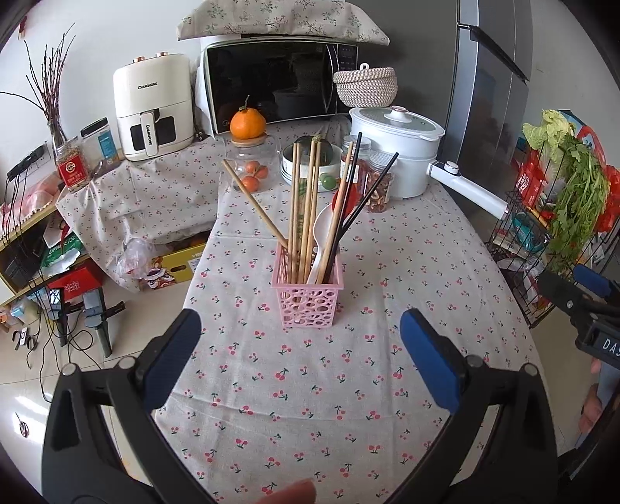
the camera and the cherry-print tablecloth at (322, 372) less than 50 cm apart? Yep
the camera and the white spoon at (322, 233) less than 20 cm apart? Nope
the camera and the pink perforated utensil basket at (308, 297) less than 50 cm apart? Yep
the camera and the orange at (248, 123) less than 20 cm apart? Nope
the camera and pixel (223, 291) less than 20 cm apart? Nope
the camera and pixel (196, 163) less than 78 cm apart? Yep
